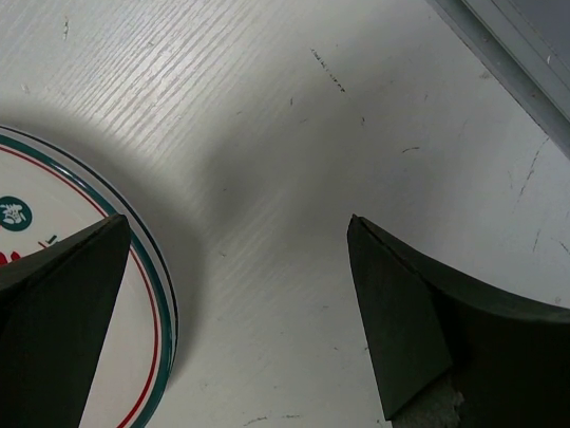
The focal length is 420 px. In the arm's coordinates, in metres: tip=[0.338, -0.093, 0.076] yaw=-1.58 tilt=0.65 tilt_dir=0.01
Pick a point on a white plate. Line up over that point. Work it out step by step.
White plate: at (3, 194)
Going straight down, the gripper lands at: (245, 183)
Offset right in the picture ≈ -0.114 m
Offset up in the picture ≈ -0.002 m
Picture right, in the arm's axes = (cos(yaw), sin(yaw)) = (cos(-1.58), sin(-1.58)) = (-0.009, -1.000)
Picture up, in the arm's axes = (-sin(yaw), cos(yaw)) = (1.000, -0.009)
Move = offset right × picture right + offset up × picture up = -0.114 × (-0.009, -1.000) + (-0.002) × (1.000, -0.009) = (-0.001, 0.114) m
Target = tip + move = (0.338, -0.093) + (-0.001, 0.114) = (0.337, 0.021) m
Distance to move = √((-0.001)² + 0.114²) = 0.114 m
Lined up already (within 0.02 m)? 0.114 ≥ 0.02, so no
